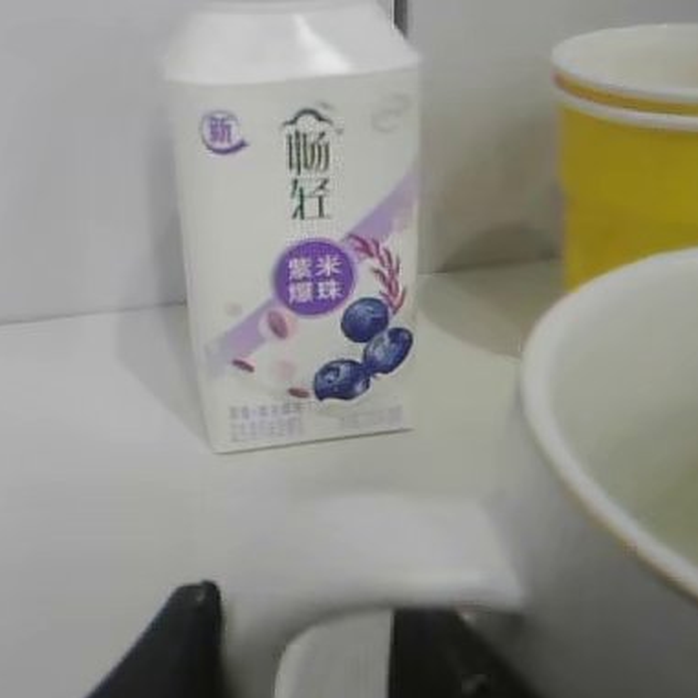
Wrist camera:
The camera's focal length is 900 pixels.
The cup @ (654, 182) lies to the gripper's right.
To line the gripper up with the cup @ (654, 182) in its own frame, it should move 3.3 in to the right and 1.8 in up.
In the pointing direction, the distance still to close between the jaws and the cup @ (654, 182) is 4.6 in.
